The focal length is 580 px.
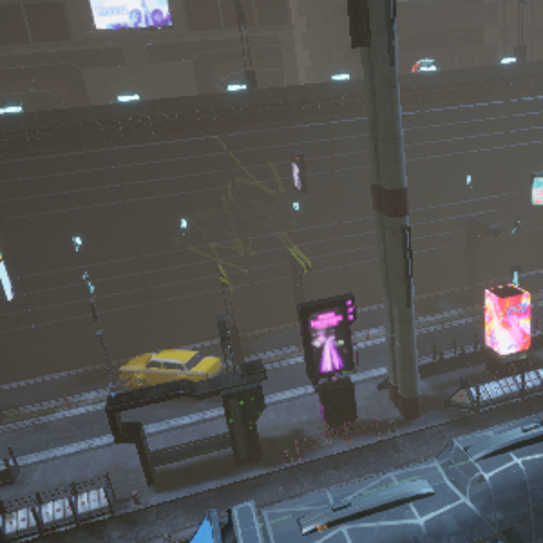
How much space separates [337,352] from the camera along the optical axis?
23627 millimetres

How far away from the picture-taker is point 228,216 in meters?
35.0

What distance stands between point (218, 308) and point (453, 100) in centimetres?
1963

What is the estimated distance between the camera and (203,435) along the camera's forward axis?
2637 centimetres

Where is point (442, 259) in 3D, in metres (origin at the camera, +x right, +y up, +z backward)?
(11.82, 0.79, -38.14)

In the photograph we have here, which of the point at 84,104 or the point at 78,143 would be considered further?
the point at 84,104

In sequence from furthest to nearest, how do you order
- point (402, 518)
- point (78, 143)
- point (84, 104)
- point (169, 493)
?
point (84, 104) > point (78, 143) > point (169, 493) > point (402, 518)

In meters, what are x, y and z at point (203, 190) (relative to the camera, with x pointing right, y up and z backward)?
(-3.50, 4.48, -34.12)

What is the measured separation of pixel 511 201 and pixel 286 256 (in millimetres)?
15846

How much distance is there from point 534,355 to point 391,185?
44.2 ft

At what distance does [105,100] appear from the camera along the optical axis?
1822 inches

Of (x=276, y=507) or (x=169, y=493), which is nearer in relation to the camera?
(x=276, y=507)

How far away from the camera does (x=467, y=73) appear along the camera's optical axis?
35.8 m

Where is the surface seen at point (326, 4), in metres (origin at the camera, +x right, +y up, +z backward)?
(4.99, 22.01, -49.04)

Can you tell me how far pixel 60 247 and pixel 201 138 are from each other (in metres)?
9.68

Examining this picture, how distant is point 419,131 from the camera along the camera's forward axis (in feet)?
116

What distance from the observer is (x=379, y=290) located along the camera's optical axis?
124 ft

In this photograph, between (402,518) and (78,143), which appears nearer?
(402,518)

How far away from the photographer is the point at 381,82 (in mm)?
20414

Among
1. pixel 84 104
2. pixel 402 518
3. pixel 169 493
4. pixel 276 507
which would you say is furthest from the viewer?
pixel 84 104

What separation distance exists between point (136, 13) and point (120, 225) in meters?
19.4

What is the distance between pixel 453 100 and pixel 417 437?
22194mm

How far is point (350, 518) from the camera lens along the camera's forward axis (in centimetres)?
1342
